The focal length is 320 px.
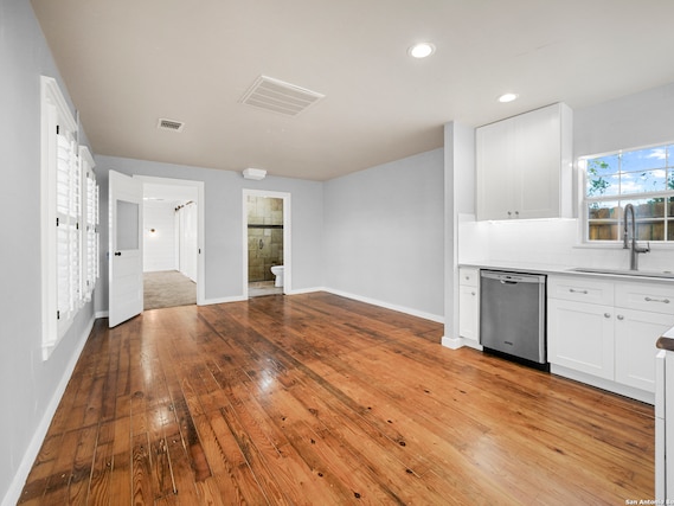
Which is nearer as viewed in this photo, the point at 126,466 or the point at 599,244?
the point at 126,466

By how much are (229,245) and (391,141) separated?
11.8 ft

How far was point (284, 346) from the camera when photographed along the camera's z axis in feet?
11.8

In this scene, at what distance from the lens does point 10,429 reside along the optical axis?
1525mm

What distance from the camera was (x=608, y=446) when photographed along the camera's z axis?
5.88 feet

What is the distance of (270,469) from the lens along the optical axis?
1.69m

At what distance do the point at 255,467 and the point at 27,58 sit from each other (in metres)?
2.53

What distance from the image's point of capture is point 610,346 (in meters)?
2.40

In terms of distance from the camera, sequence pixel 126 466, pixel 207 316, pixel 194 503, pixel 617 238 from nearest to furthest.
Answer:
pixel 194 503 < pixel 126 466 < pixel 617 238 < pixel 207 316

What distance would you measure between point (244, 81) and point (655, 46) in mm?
2939

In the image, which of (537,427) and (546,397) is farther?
(546,397)

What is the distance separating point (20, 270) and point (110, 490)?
3.88ft

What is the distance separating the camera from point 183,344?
3.72 metres

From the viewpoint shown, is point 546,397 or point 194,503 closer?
point 194,503

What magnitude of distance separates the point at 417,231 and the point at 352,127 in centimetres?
197

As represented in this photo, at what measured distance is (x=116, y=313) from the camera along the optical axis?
14.7 ft

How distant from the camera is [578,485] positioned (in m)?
1.52

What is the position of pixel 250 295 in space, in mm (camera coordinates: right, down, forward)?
(-1807, 899, 6810)

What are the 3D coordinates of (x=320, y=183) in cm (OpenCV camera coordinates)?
(-36, -157, 720)

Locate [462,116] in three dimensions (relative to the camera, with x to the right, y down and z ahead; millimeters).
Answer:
(1319, -1425, 3297)

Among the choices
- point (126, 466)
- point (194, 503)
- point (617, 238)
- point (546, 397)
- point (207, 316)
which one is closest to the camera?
point (194, 503)

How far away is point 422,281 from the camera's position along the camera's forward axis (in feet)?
15.9

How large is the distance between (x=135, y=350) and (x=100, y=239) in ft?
7.85
